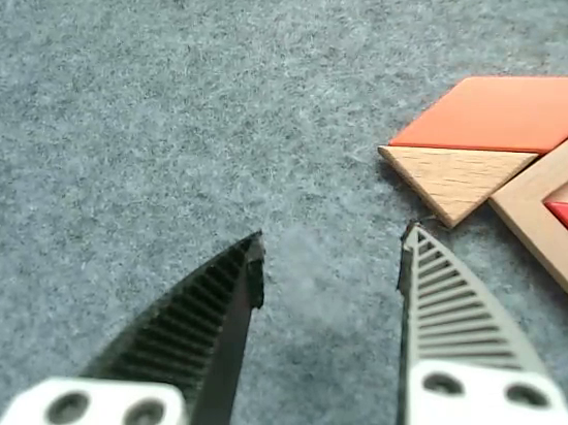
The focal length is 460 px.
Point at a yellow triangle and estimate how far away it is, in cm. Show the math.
Pixel: (452, 180)
Opposite edges: (454, 225), (458, 150)
Apparent span = √((458 − 454)² + (225 − 150)²) = 75 px
Actual span ≈ 2.3 cm
Distance from the camera = focal length × actual span ÷ apparent span = 460 × 2.3 ÷ 75 = 14.1 cm
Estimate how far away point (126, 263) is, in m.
0.171
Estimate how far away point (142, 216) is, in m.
0.175
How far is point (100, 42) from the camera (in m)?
0.202
